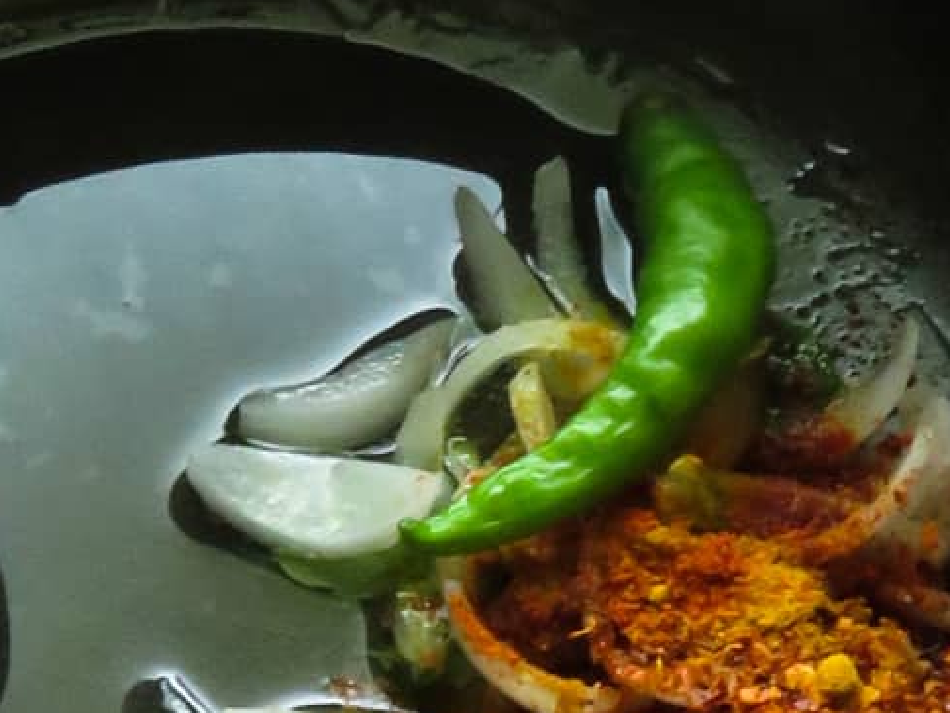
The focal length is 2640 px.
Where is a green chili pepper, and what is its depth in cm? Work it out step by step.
Location: (660, 340)
Endpoints: (499, 545), (735, 164)
Size in the image = √((735 − 499)² + (545 − 164)²) = 448 px
Real size ≈ 5.6 cm
Depth = focal length × real size / size in the image = 2640 × 5.6 / 448 = 33.0 cm
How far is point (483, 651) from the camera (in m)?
0.319
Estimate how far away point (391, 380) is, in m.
0.340
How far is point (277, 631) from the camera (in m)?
0.336
